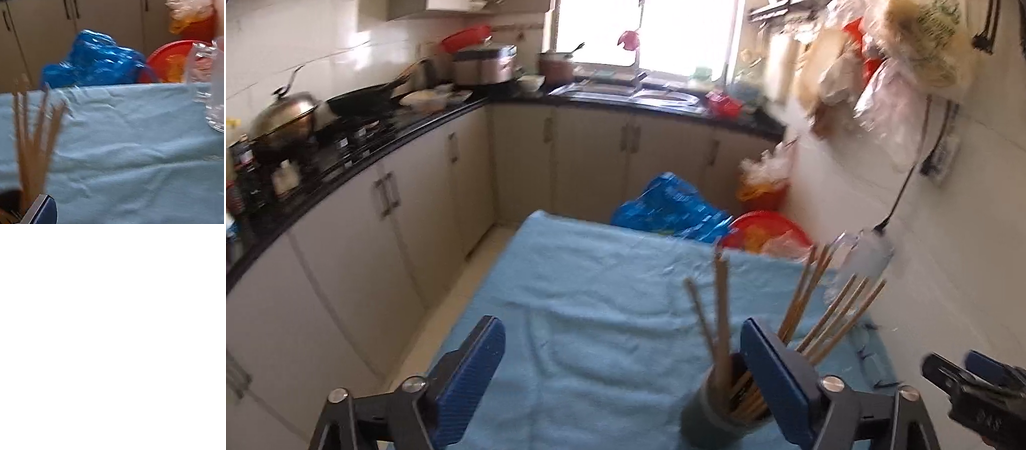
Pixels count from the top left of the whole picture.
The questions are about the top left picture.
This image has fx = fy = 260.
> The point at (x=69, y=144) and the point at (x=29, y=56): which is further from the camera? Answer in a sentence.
Between the point at (x=69, y=144) and the point at (x=29, y=56), the greater distance from the camera belongs to the point at (x=29, y=56).
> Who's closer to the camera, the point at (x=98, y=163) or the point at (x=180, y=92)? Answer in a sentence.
Comparing how far the point at (x=98, y=163) and the point at (x=180, y=92) are from the camera, the nearer is the point at (x=98, y=163).
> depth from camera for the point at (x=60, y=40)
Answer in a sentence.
In camera coordinates, the point at (x=60, y=40) has a depth of 56.8in.
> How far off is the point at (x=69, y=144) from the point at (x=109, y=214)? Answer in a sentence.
Measured point to point, the point at (x=109, y=214) and the point at (x=69, y=144) are 6.0in apart.
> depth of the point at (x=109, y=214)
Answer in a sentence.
From where the picture was taken, the point at (x=109, y=214) is about 13.3in away.
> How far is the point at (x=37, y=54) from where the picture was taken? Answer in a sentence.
The estimated depth of the point at (x=37, y=54) from the camera is 59.5in.
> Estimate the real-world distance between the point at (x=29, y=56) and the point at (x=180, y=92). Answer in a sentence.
From the point at (x=29, y=56) to the point at (x=180, y=92) it is 48.4in.
